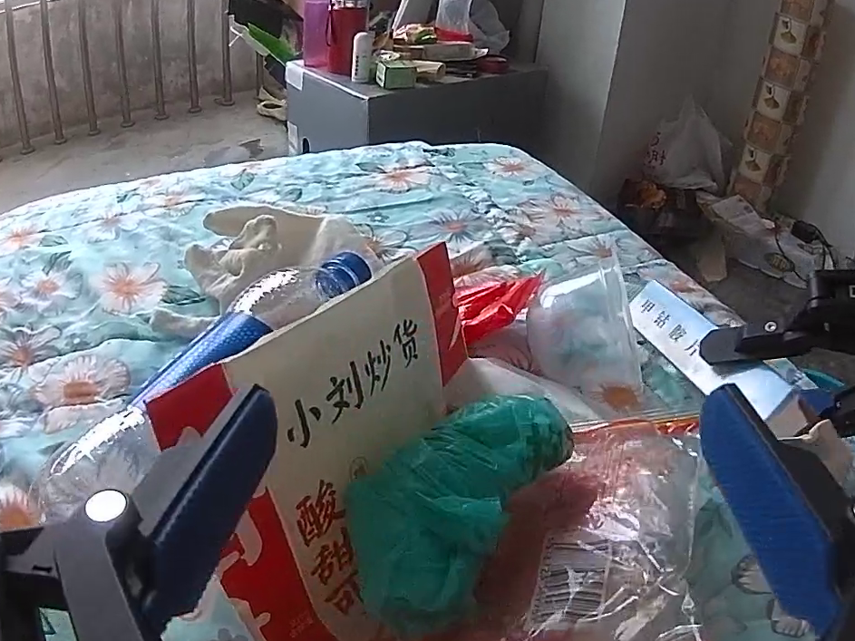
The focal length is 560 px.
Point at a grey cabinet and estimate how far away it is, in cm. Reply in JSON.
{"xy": [391, 105], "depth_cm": 106.3}
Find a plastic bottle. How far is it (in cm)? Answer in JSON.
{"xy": [291, 286], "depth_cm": 28.7}
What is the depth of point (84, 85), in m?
1.67
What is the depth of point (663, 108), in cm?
156.3
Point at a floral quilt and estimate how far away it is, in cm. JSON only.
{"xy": [54, 286], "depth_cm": 32.3}
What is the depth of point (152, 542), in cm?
6.0
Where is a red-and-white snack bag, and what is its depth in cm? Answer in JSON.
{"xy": [337, 359], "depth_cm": 18.6}
